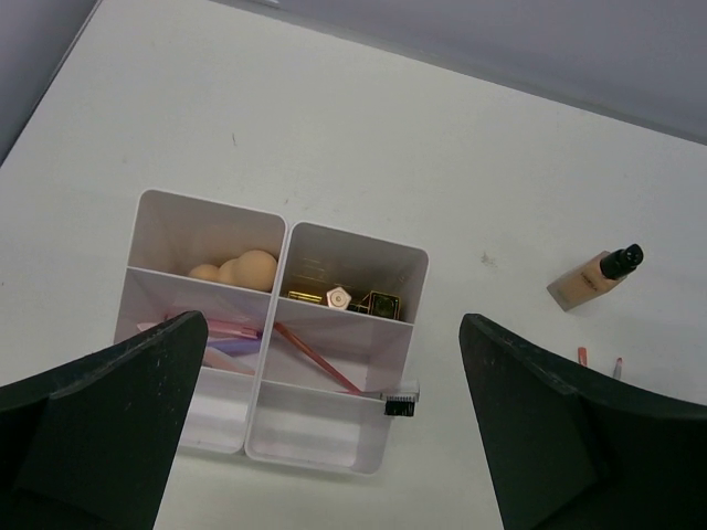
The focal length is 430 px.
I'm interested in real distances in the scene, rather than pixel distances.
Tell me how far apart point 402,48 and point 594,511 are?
1.942 feet

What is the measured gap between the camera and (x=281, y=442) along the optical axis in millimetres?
347

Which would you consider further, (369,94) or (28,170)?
(369,94)

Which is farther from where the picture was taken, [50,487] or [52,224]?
[52,224]

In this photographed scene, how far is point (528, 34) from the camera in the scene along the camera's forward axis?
0.534 meters

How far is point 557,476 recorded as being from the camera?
0.268 ft

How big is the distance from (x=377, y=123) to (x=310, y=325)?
10.90 inches

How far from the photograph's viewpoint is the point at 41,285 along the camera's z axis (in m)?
0.362

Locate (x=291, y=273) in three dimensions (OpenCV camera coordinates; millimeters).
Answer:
(-47, 1, 353)

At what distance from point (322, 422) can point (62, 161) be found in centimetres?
34.5

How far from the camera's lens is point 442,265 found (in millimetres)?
438

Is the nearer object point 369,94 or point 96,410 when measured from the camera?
point 96,410

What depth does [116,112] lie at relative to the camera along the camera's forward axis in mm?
438

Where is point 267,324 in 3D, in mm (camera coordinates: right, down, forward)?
(-52, 34, 279)

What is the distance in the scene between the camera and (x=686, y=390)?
433 mm

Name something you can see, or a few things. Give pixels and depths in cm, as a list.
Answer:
- red stick (320,359): 35.3 cm
- white organizer (356,252): 30.5 cm

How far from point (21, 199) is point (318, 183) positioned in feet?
0.899

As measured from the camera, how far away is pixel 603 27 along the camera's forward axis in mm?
507
